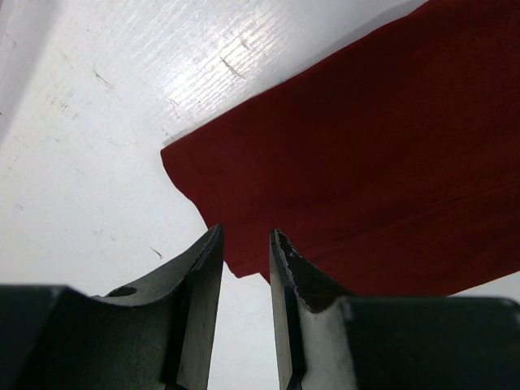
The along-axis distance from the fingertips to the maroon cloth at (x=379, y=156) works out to 2.9 inches.
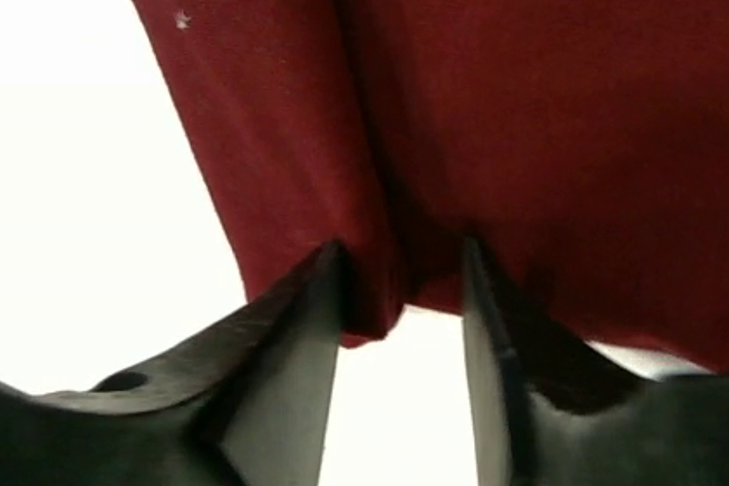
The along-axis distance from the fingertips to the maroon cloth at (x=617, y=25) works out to 0.3 inches.
